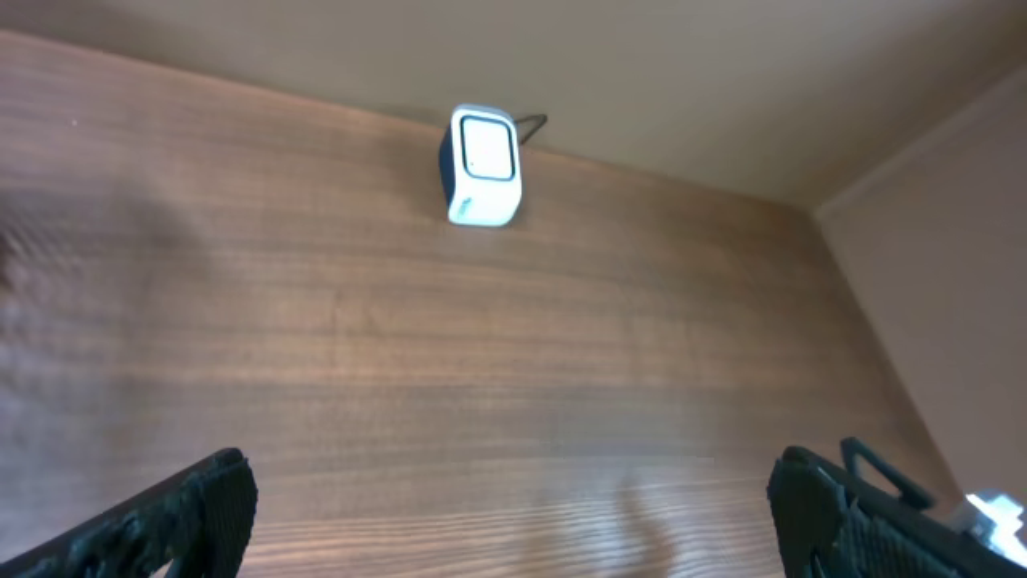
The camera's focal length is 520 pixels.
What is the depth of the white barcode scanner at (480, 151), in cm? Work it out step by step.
True size ≈ 14.4 cm
Opposite edges: (480, 106), (480, 225)
Size in the image = 225 − 106 = 119 px
Depth = focal length × true size ÷ size in the image = 520 × 14.4 ÷ 119 = 62.9 cm
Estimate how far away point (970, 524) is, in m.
0.36
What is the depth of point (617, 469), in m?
0.57
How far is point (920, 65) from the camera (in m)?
0.77
